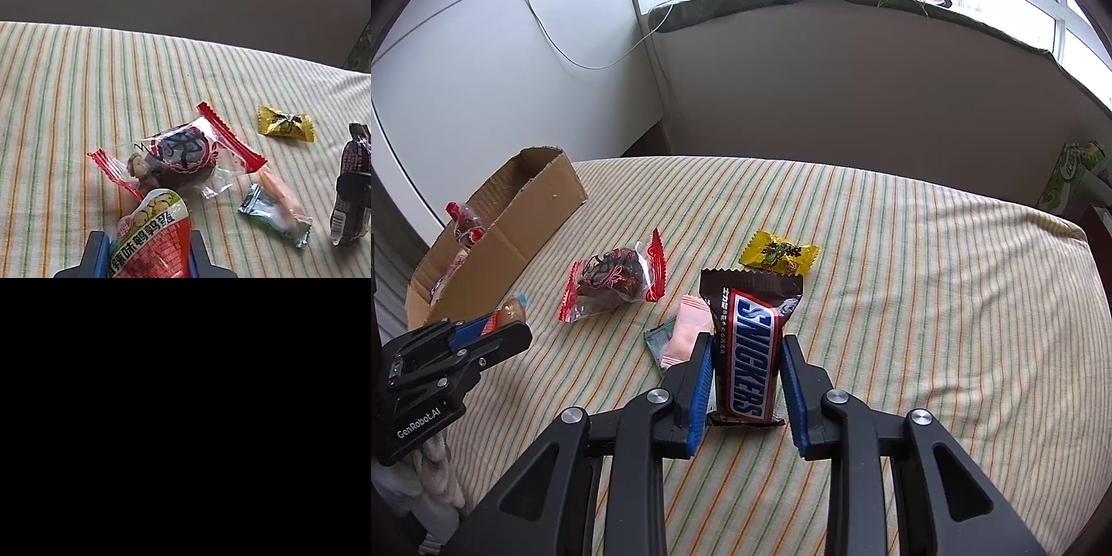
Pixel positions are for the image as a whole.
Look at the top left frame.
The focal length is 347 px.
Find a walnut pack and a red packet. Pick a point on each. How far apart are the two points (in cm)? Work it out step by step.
Walnut pack: pixel (180, 158), depth ≈ 17.7 cm
Red packet: pixel (148, 257), depth ≈ 10.1 cm
Offset in the image plane ≈ 3.3 cm
Depth offset = 17.7 − 10.1 = 7.6 cm
Total distance = √(offset in the image plane² + depth offset²) = √(3.3² + 7.6²) = 8.3 cm
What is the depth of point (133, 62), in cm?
26.8
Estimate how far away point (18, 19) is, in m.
0.681
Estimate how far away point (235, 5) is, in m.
0.726
